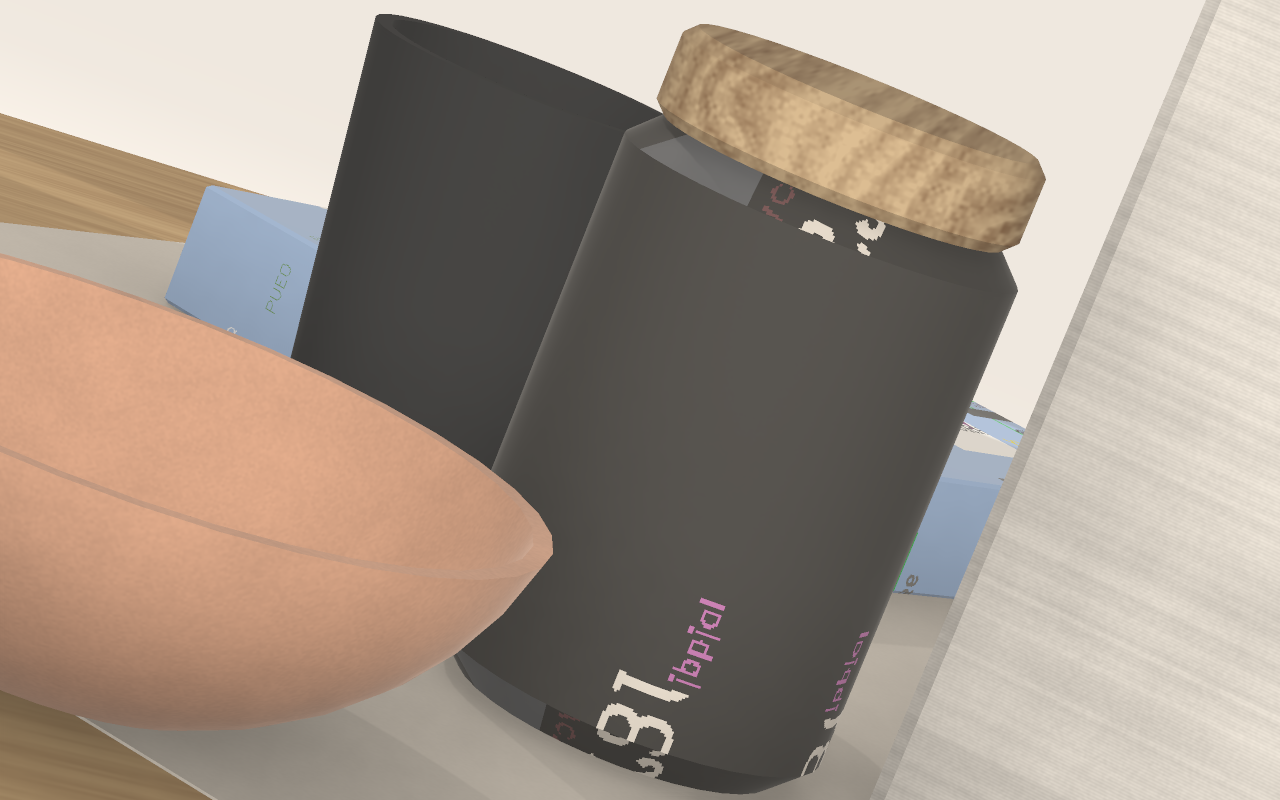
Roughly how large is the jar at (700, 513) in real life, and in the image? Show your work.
Actual size ≈ 11.8 cm
Opposite edges: (602, 759), (874, 79)
Apparent size = sqrt((874 - 602)^2 + (759 - 79)^2) = 732 px
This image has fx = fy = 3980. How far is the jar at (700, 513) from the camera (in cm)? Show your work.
Depth = focal length * actual size / apparent size = 3980 * 11.8 / 732 = 64.2 cm
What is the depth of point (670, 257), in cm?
60.7
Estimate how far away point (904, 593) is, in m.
0.828
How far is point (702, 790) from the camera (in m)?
0.626
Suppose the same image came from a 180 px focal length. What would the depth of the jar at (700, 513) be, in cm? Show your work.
Depth = focal length * actual size / apparent size = 180 * 11.8 / 732 = 2.9 cm
